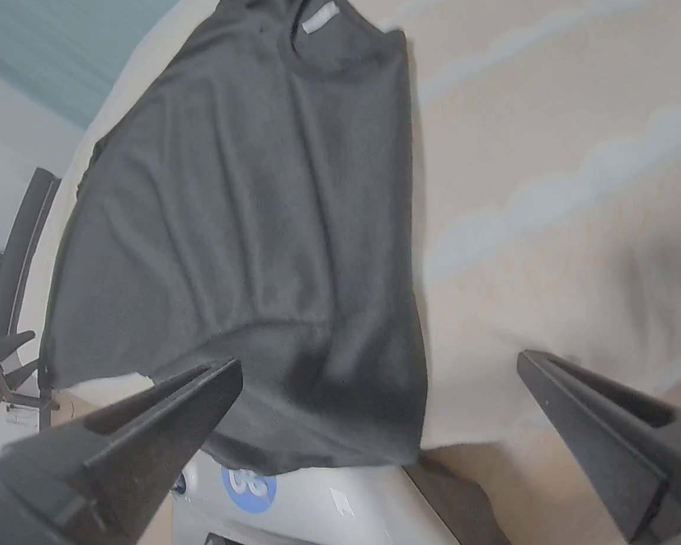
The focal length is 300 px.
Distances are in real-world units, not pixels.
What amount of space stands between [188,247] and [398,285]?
146 mm

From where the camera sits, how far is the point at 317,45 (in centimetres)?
17.9

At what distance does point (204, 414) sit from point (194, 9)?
2.791 feet

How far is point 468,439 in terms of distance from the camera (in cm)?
10.8

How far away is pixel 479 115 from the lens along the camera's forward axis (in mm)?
106

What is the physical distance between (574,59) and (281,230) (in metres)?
0.158

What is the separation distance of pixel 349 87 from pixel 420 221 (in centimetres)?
9.6

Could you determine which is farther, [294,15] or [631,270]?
[294,15]

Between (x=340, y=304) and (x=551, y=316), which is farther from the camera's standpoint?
(x=340, y=304)

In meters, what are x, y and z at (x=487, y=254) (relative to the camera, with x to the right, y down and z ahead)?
(0.049, -0.005, 0.096)

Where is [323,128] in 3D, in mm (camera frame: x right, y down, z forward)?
(-11, -77, 153)

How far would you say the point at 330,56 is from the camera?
0.553ft

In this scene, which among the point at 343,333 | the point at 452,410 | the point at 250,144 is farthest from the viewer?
the point at 250,144

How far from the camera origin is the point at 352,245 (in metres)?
0.132

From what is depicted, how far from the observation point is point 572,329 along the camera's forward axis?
0.261 feet

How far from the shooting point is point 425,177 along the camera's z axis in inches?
4.54

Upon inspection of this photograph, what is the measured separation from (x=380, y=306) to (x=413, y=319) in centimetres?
1.3

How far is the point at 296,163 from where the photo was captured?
6.11 inches

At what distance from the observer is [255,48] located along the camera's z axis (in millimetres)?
222

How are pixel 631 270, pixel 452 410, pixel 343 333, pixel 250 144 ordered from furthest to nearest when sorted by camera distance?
1. pixel 250 144
2. pixel 343 333
3. pixel 452 410
4. pixel 631 270

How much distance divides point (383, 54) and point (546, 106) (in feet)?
0.321

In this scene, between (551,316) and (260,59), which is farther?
(260,59)

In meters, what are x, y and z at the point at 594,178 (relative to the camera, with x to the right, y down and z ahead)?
(0.083, -0.027, 0.076)
